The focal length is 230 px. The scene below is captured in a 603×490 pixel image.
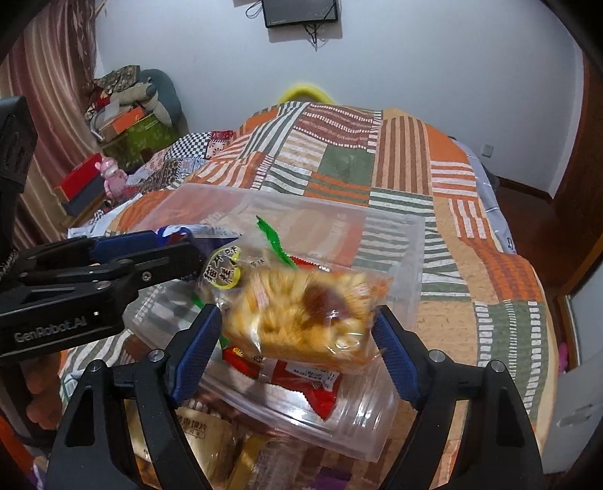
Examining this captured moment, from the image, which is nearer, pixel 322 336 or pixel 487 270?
pixel 322 336

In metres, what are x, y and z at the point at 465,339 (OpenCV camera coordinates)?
(0.136, 0.071, 0.140)

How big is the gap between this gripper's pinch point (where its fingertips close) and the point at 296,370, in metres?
0.045

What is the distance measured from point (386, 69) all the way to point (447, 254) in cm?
127.2

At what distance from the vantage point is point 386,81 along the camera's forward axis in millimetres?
997

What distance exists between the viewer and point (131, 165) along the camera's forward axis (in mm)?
1194

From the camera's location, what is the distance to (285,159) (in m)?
0.437

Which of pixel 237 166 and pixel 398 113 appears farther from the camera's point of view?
pixel 398 113

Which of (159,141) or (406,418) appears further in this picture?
(159,141)

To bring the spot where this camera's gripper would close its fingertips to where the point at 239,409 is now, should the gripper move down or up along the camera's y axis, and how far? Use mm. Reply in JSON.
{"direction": "down", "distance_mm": 85}

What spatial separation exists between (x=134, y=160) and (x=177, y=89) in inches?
23.29

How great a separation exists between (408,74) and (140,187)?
4.858 ft

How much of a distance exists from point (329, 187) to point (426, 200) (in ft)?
0.614

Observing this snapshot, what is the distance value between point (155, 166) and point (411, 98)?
1.430m

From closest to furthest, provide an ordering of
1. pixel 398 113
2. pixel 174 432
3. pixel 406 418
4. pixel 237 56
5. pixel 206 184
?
1. pixel 174 432
2. pixel 406 418
3. pixel 206 184
4. pixel 398 113
5. pixel 237 56

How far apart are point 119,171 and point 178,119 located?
78.3 centimetres

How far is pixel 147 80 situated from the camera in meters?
1.036

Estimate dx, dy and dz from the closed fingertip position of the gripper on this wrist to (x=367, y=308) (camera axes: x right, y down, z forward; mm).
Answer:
(33, -9, -26)

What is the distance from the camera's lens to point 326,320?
0.341ft

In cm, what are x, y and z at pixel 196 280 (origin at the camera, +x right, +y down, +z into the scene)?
(-8.6, 2.7, 19.1)

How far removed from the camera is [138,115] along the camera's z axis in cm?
107.9

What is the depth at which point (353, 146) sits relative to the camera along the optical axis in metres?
0.471

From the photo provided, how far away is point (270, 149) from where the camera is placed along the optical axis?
1.448 feet

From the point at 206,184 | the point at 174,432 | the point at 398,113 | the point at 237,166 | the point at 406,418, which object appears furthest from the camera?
the point at 398,113

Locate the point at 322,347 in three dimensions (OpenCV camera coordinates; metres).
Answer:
(0.012, 0.043, 0.097)

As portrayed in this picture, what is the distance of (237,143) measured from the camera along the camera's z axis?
20.35 inches

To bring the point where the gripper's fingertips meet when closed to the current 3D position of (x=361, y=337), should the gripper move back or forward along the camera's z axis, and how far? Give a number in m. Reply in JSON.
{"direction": "back", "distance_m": 0.032}
